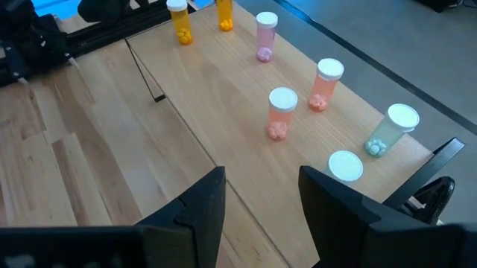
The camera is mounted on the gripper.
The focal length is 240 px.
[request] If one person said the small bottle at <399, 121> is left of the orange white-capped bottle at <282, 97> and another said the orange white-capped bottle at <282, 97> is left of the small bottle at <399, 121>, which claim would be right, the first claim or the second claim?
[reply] the second claim
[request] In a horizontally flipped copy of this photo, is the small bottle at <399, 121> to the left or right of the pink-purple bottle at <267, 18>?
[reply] left
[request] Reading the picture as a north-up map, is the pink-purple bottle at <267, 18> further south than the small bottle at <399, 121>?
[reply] no
